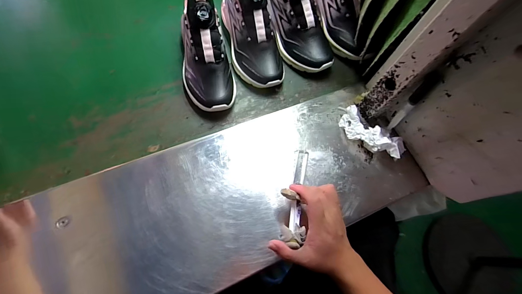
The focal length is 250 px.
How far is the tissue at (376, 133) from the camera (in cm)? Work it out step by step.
Endpoints: (339, 107), (403, 153)
Actual size: about 14.6 cm
Size in the image = sqrt((403 - 339)^2 + (153 - 107)^2) = 79 px
Distance from the camera = focal length * actual size / size in the image = 250 * 14.6 / 79 = 46.2 cm
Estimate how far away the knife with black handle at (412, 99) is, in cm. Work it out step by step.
Endpoints: (440, 72), (386, 128)
Actual size: about 13.1 cm
Size in the image = sqrt((440 - 386)^2 + (128 - 72)^2) = 78 px
Distance from the camera = focal length * actual size / size in the image = 250 * 13.1 / 78 = 42.0 cm
